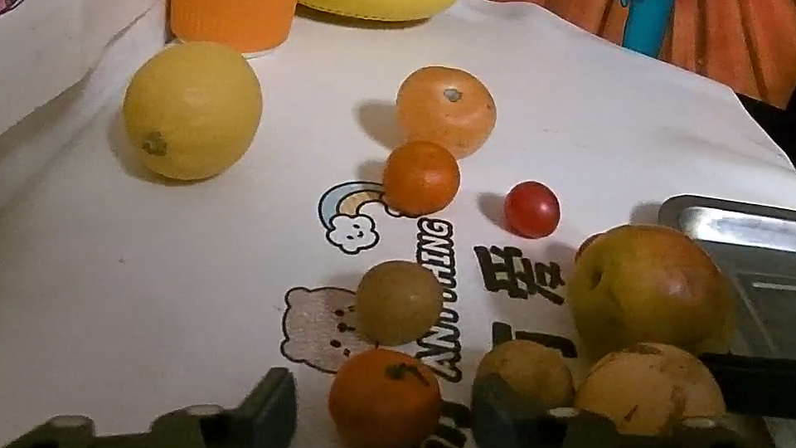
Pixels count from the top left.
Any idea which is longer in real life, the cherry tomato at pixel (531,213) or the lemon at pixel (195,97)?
The lemon
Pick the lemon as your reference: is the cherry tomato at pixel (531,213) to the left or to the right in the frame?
Right
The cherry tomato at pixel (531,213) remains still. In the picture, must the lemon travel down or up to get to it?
Down
